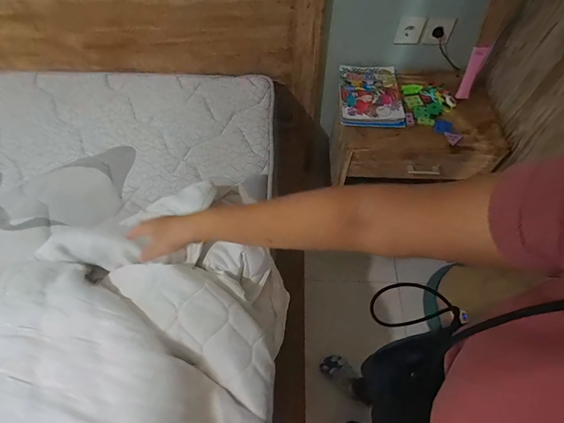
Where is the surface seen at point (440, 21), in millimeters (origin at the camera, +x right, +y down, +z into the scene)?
(524, -628, 1029)

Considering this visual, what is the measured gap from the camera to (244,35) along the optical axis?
1.064m

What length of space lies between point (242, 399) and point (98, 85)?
3.776 ft

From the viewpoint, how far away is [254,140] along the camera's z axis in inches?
39.46

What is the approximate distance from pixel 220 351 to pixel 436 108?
38.20 inches

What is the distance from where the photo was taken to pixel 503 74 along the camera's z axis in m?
1.001

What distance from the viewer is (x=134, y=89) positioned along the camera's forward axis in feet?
3.679

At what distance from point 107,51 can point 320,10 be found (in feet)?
2.589

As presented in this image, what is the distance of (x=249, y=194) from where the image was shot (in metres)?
0.923

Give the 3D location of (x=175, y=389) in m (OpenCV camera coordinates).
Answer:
(-0.181, 0.304, 0.530)

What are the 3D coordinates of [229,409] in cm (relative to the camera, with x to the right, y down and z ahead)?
(-9.4, 35.6, 55.9)

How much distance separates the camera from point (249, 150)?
98.0 centimetres

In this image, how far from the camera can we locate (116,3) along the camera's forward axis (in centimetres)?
100.5

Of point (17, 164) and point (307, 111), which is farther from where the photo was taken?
point (307, 111)

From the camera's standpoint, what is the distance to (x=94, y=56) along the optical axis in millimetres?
1164

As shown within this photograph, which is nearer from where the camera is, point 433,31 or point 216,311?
point 216,311

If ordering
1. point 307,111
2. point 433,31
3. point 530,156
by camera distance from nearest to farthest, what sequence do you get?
point 530,156 → point 433,31 → point 307,111

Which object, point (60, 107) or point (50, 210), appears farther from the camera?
point (60, 107)

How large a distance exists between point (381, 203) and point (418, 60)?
1093 mm

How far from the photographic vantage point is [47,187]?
0.941 m

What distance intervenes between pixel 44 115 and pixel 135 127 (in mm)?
336

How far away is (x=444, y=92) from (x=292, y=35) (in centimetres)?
54.6

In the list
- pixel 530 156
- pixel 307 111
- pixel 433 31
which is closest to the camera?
pixel 530 156
